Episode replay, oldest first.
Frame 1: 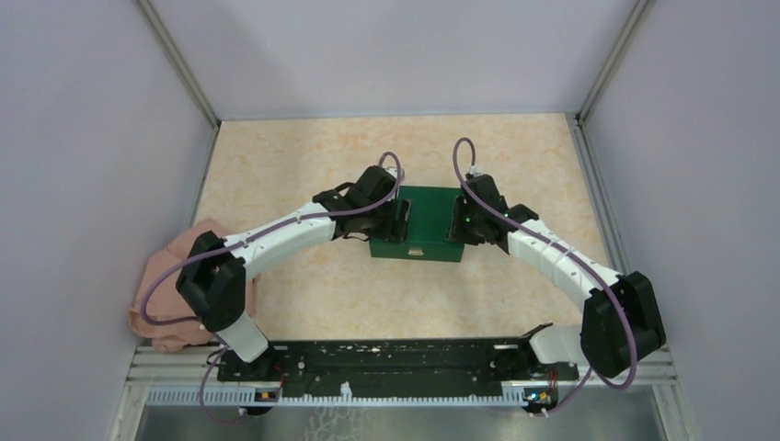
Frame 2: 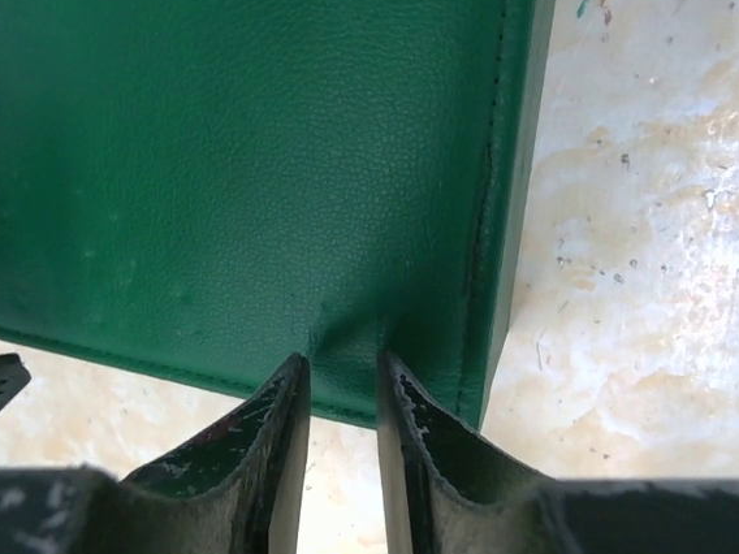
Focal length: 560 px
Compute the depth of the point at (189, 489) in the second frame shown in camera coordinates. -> 2.5in
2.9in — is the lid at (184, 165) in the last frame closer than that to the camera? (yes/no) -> no
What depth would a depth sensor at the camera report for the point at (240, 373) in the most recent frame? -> 6.3in
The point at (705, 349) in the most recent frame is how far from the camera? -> 8.1in
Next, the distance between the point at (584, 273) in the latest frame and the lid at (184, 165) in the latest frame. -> 5.8in
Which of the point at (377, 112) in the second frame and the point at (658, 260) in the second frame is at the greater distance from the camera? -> the point at (658, 260) in the second frame
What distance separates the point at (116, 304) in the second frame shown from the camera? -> 6.6in
